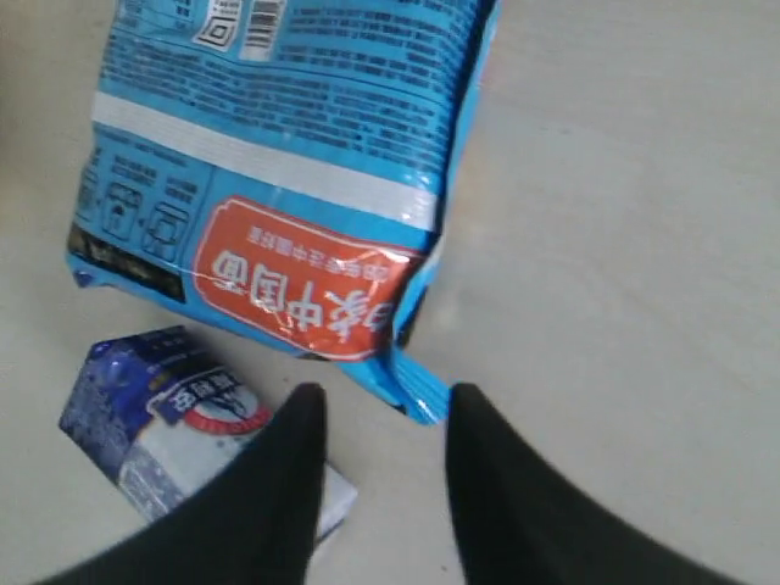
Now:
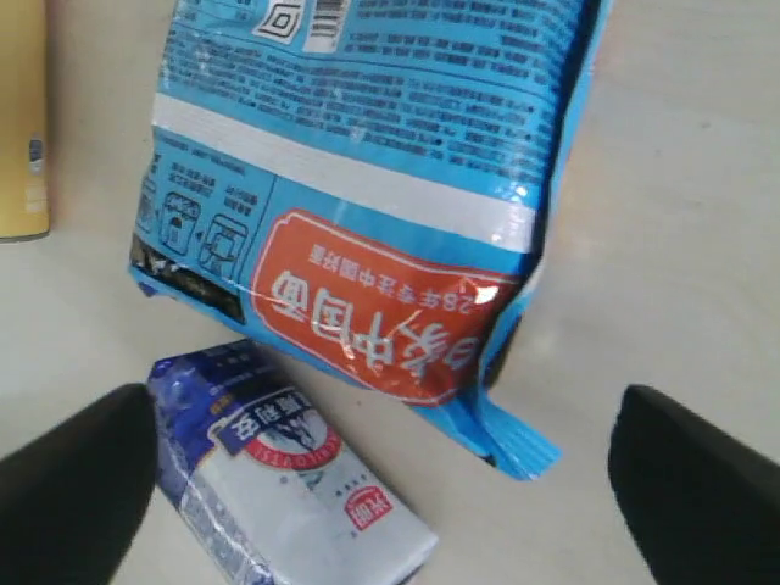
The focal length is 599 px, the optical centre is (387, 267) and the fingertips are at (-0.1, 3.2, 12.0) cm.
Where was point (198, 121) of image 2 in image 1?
[139, 118]
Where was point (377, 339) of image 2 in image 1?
[308, 305]
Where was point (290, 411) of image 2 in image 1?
[223, 386]
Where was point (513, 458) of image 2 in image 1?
[421, 405]
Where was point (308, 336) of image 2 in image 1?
[247, 308]
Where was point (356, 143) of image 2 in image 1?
[288, 138]
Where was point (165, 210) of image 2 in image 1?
[107, 199]
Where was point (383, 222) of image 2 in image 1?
[312, 204]
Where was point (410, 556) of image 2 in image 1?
[334, 506]
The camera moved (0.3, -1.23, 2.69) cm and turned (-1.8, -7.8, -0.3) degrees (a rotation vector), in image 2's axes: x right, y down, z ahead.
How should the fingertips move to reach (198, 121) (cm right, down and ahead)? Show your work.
Same point in image 1: (139, 118)
Lens distortion: small
Without the rotation = (139, 118) rotated by (1.8, 7.8, 0.3) degrees = (229, 104)
Parallax in x = 229 - 198 = 31 px
Pixels from centre = 229 - 387 = -158 px
Depth = (focal length * move right - pixels from centre * move ahead) / parallax = (599 * 0.3 - (-158) * 2.69) / 31 = (179.7 - (-425.02)) / 31 = 604.72 / 31 = 19.5 cm
Right of the camera = (x - centre x) * depth / focal length = (198 - 387) * 19.5 / 599 = -6.2 cm
Down from the camera = (y - centre y) * depth / focal length = (121 - 267) * 19.5 / 599 = -4.8 cm
From the fingertips = (right, down, depth) - fingertips = (-6.2, -4.8, 19.5) - (-0.1, 3.2, 12.0) = (-6.1, -8.0, 7.5) cm
Between the fingers? no
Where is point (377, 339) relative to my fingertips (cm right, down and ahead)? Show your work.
Same point in image 1: (308, 305)
Lens distortion: small
Without the rotation = (308, 305) rotated by (1.8, 7.8, 0.3) degrees = (390, 286)
Parallax in y = 286 - 339 = -53 px
Pixels from centre = 286 - 267 = 19 px
Depth = (focal length * move down - pixels from centre * move ahead) / parallax = (599 * (-1.23) - 19 * 2.69) / (-53) = (-736.77 - 51.11) / (-53) = -787.88 / (-53) = 14.9 cm
Right of the camera = (x - centre x) * depth / focal length = (377 - 387) * 14.9 / 599 = -0.2 cm
Down from the camera = (y - centre y) * depth / focal length = (339 - 267) * 14.9 / 599 = 1.8 cm
From the fingertips = (right, down, depth) - fingertips = (-0.2, 1.8, 14.9) - (-0.1, 3.2, 12.0) = (-0.1, -1.4, 2.9) cm
Between the fingers? no
